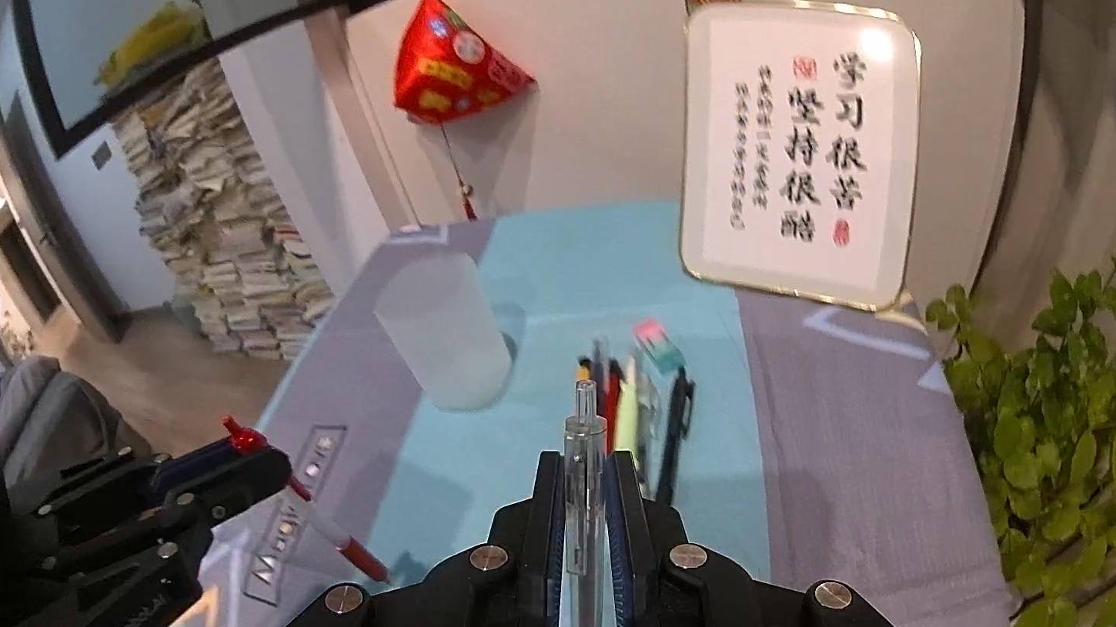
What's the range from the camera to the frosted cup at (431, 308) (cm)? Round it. 31 cm
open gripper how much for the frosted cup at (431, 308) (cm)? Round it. 7 cm
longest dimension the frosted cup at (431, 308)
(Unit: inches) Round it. 5 in
